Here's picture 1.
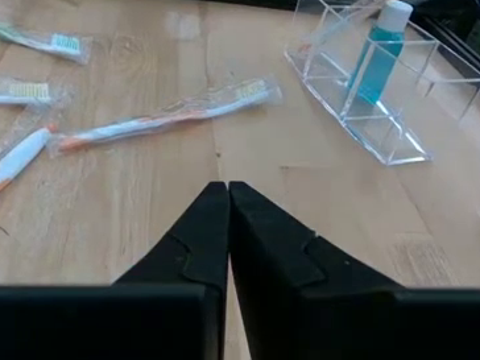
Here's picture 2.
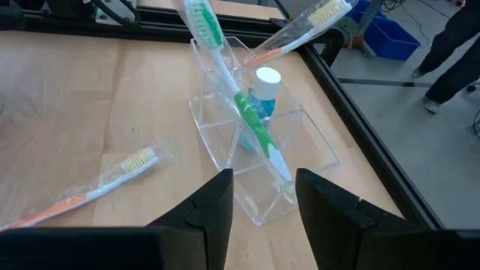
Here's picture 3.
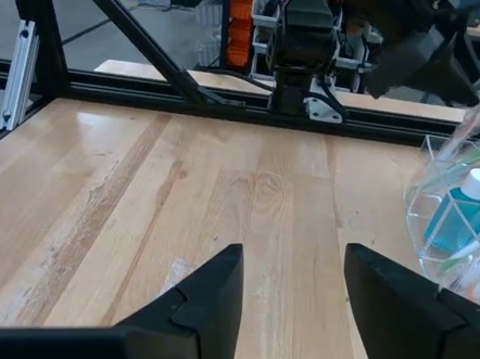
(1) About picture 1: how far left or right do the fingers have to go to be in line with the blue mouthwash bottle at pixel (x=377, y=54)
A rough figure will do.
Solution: right by 0.15 m
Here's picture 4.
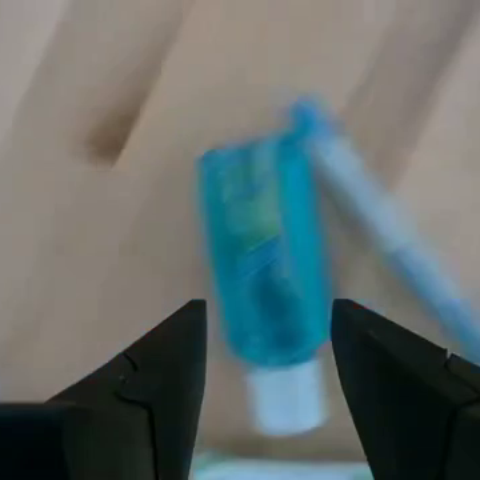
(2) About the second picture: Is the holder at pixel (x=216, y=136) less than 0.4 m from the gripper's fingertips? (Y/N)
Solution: Y
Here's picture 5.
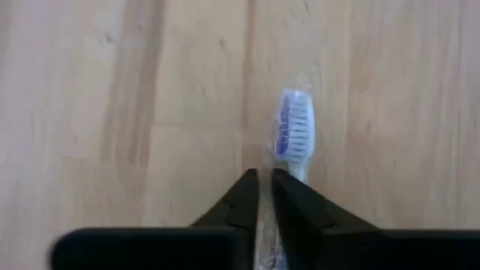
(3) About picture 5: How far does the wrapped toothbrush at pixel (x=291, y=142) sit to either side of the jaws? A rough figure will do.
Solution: right by 0.01 m
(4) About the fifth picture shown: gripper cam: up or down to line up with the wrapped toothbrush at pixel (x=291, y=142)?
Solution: up
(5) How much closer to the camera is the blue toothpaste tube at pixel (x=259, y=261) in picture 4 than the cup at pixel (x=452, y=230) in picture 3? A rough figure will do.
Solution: 0.19 m
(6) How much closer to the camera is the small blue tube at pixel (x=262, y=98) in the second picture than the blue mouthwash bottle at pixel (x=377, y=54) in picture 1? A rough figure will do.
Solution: 0.16 m
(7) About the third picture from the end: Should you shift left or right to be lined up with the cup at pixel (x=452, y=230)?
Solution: right
